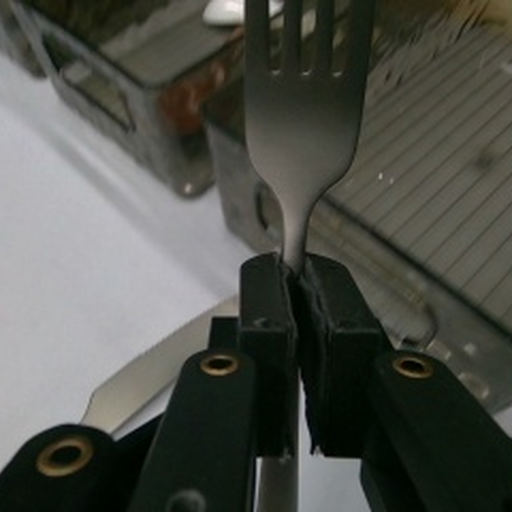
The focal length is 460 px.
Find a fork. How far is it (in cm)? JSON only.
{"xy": [301, 99], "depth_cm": 9.4}
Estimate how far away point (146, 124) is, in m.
0.224
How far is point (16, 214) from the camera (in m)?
0.269
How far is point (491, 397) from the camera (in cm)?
15.0
